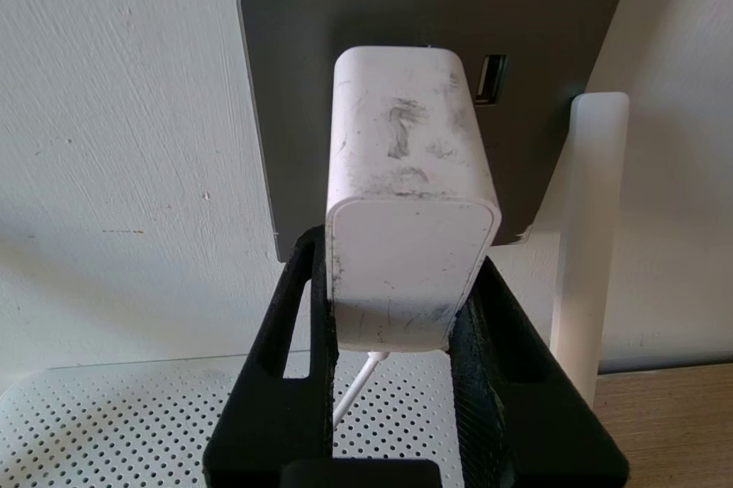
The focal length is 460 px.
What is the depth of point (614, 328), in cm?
23.1
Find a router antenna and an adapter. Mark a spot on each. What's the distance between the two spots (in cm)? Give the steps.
Router antenna: at (587, 234), depth ≈ 13.3 cm
Adapter: at (406, 206), depth ≈ 8.1 cm
Offset in the image plane ≈ 6.0 cm
Depth offset = 13.3 − 8.1 = 5.2 cm
Distance = √(offset in the image plane² + depth offset²) = √(6.0² + 5.2²) = 7.9 cm
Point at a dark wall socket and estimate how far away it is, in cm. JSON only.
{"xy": [289, 106], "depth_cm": 12.2}
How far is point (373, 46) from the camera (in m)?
0.107
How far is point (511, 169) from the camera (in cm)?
14.4
